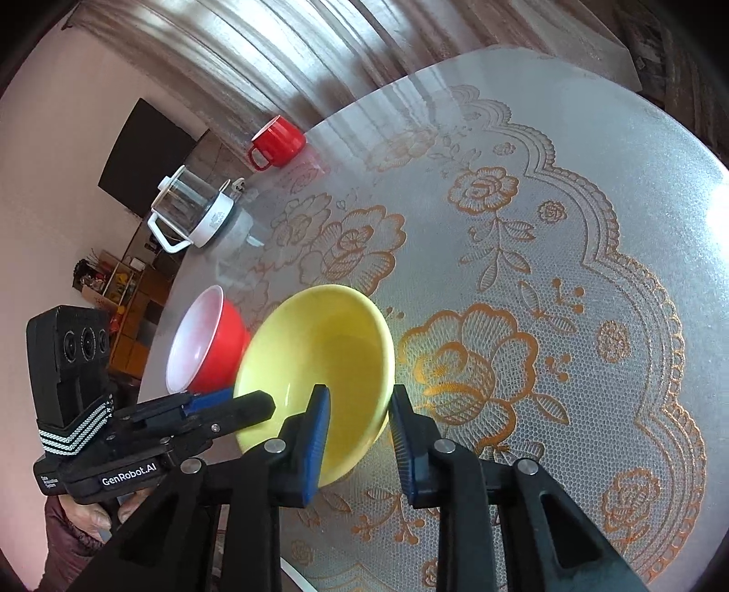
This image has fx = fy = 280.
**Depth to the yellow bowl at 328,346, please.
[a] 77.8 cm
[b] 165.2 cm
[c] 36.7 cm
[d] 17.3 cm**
d

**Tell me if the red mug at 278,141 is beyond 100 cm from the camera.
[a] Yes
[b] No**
b

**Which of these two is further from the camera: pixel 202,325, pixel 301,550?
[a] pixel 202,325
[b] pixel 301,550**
a

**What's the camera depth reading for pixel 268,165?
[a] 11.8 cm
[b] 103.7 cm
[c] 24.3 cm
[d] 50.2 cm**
d

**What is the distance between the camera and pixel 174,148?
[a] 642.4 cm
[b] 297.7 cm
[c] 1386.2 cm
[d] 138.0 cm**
d

